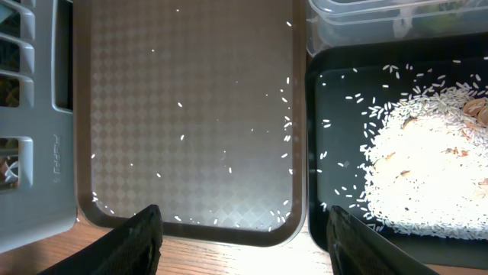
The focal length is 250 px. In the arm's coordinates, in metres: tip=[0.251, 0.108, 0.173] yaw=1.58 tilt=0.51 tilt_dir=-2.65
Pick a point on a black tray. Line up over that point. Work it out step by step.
Black tray: at (429, 53)
Spot straight below the gripper: (285, 171)
Offset right in the image ≈ 0.134 m
Offset up in the image ≈ 0.115 m
Image right, in the arm's axes = (cos(yaw), sin(yaw)) = (cos(1.58), sin(1.58)) = (-0.009, 1.000)
Image up, in the arm's axes = (-sin(yaw), cos(yaw)) = (-1.000, -0.009)
Move = offset right × image right + offset up × image up = 0.134 × (-0.009, 1.000) + 0.115 × (-1.000, -0.009) = (-0.116, 0.133) m
Goal = tip + move = (0.251, 0.108) + (-0.116, 0.133) = (0.135, 0.241) m
Distance to move = √((-0.116)² + 0.133²) = 0.176 m
Already lined up (within 0.02 m)? 0.176 ≥ 0.02, so no
